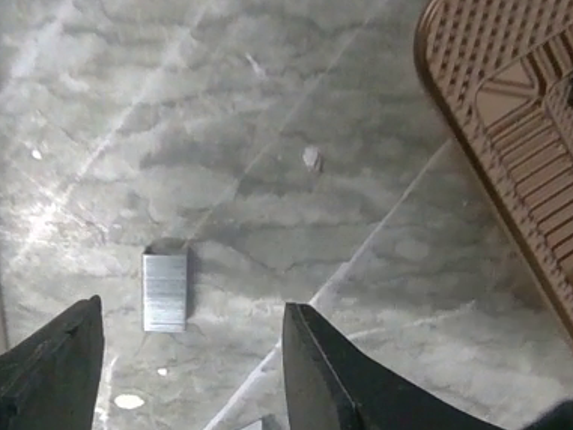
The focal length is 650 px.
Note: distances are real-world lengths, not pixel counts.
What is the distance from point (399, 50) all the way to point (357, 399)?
113 mm

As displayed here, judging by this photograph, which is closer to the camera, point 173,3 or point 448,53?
point 448,53

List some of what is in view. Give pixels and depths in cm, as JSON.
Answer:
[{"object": "short silver-grey metal staple strip", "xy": [167, 290], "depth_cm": 18.9}, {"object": "grey marble table", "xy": [203, 57], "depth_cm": 17.1}]

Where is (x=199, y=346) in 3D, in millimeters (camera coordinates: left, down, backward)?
(27, 40, -196)

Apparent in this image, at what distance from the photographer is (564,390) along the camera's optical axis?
213 millimetres

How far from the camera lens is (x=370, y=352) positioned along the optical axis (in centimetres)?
20.3

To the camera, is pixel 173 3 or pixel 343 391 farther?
pixel 173 3

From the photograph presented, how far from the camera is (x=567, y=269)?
19.1cm

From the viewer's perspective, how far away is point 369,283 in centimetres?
19.5

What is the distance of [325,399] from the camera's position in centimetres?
8.8

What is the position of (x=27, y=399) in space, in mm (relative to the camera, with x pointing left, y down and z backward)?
(35, 25, -85)

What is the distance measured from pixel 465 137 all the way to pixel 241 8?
0.07 meters

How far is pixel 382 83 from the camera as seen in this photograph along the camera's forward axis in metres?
0.18

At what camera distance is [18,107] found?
16.9 cm

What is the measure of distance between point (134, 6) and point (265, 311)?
0.09 meters

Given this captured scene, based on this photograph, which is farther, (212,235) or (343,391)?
(212,235)

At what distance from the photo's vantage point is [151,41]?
0.17 metres
